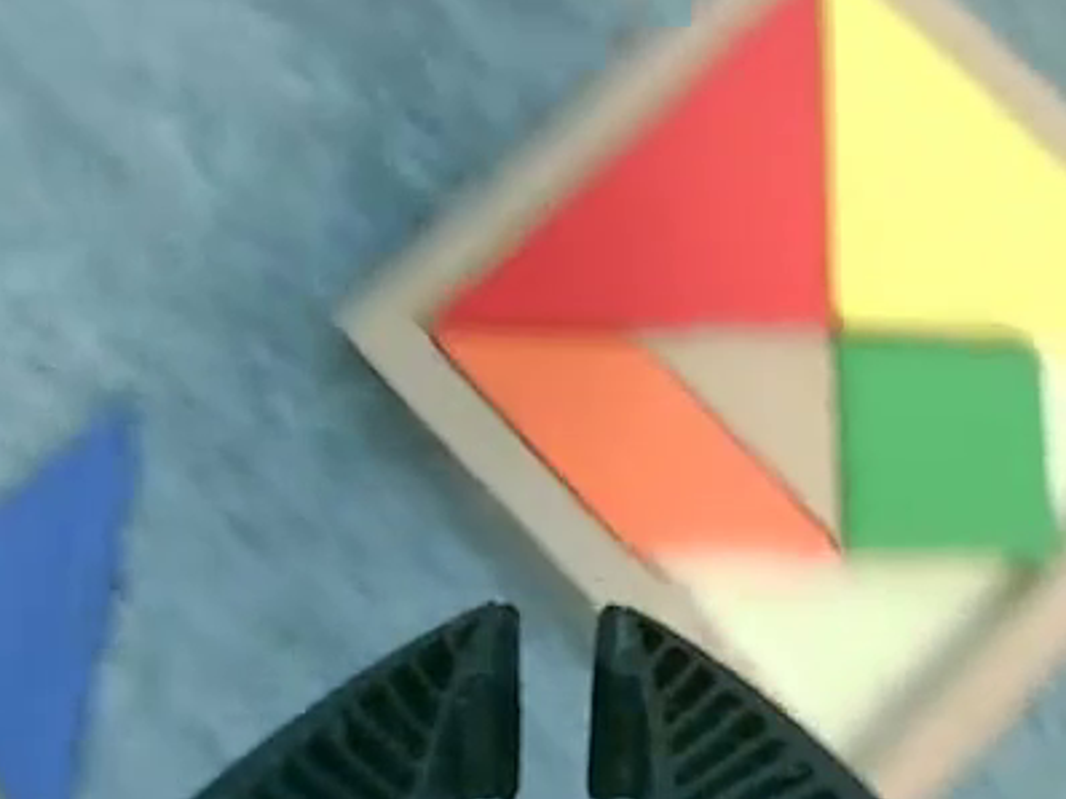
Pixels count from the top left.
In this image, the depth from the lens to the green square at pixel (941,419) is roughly 8 inches.
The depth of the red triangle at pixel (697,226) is 8 inches.
